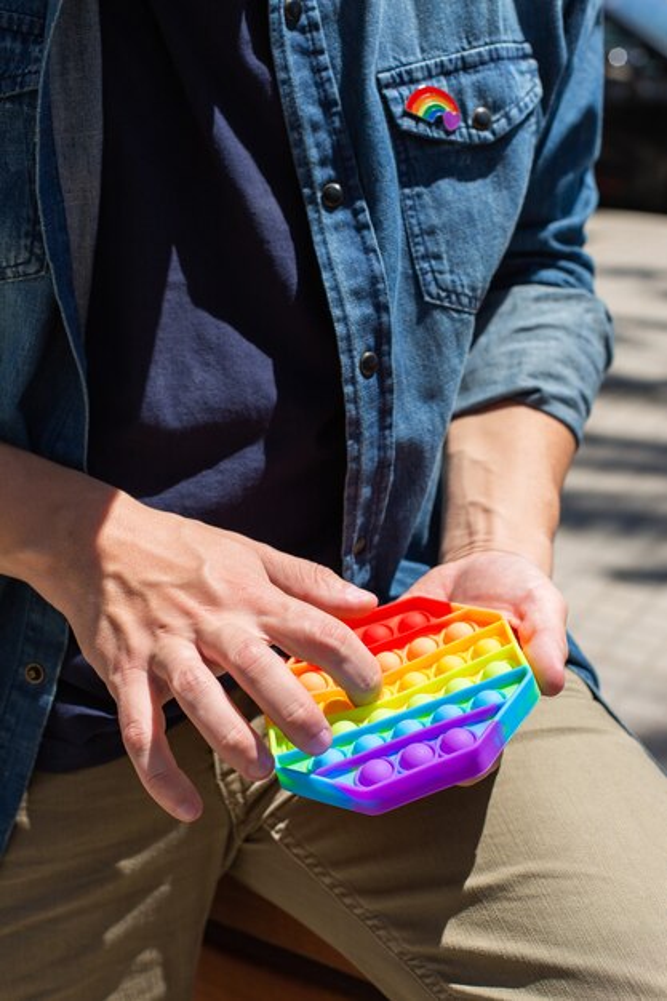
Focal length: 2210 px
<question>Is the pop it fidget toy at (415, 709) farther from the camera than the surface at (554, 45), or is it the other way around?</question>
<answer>surface at (554, 45)</answer>
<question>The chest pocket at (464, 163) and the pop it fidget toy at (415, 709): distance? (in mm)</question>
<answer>323</answer>
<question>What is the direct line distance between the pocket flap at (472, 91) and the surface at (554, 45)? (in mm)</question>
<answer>64</answer>
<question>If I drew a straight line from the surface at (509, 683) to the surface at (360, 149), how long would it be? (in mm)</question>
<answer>298</answer>
